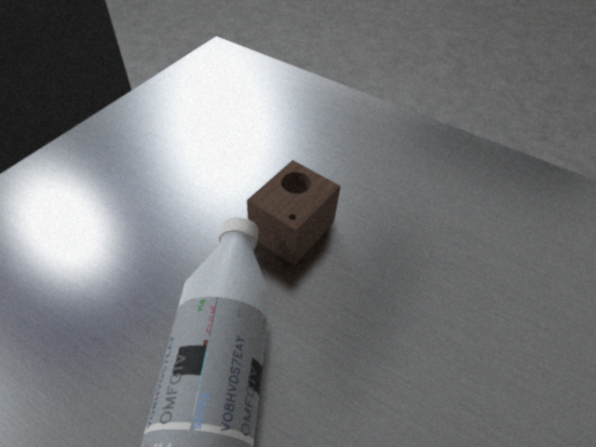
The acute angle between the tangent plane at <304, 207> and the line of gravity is 90 deg.
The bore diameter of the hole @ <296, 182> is 2.6 cm.
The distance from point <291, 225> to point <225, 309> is 9.0 cm.
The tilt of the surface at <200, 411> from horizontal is 5 deg.
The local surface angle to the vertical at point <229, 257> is 65 deg.
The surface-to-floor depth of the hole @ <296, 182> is 1.4 cm.
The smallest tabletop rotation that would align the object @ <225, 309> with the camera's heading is 0 deg.
